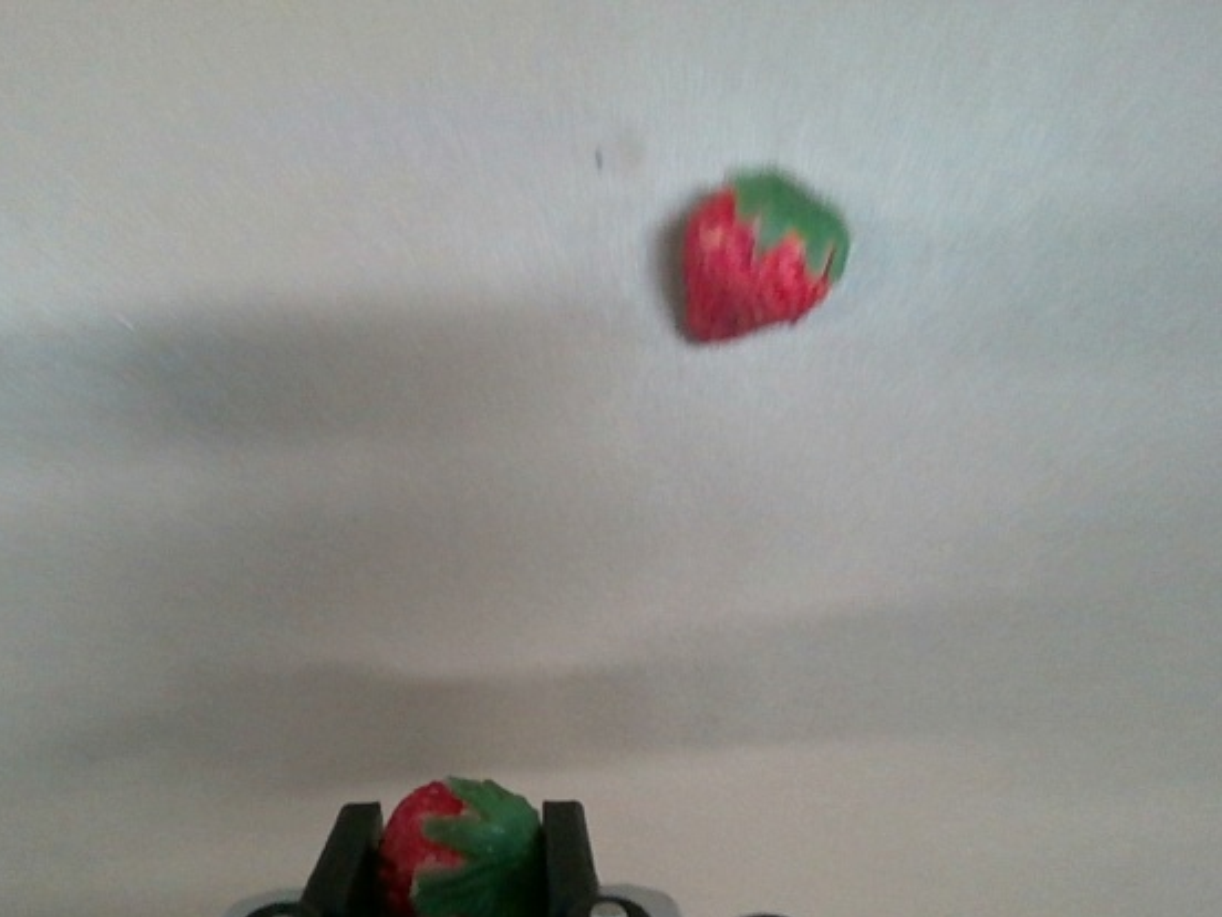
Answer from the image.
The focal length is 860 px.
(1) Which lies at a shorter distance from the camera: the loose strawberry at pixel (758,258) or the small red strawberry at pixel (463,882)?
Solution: Between the loose strawberry at pixel (758,258) and the small red strawberry at pixel (463,882), the one that comes first in depth is the small red strawberry.
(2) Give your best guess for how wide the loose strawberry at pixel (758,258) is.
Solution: For the loose strawberry at pixel (758,258), the width is 3.4 cm.
